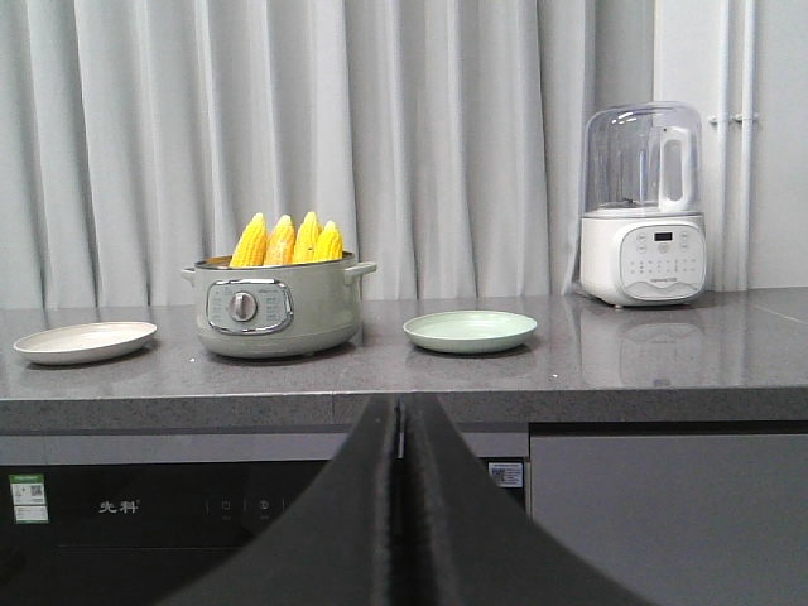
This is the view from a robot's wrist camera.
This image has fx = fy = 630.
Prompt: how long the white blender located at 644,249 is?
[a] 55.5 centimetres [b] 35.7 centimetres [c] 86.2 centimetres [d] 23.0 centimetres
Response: b

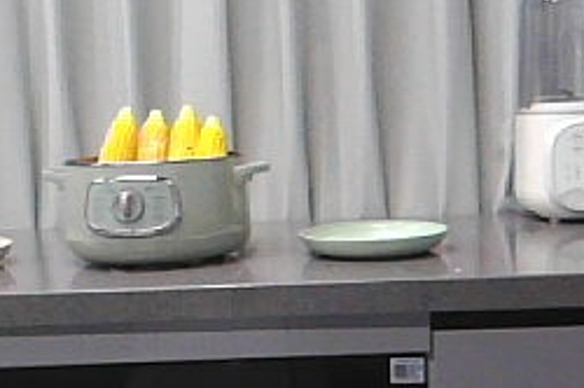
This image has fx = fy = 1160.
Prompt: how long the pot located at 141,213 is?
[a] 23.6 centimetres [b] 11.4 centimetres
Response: a

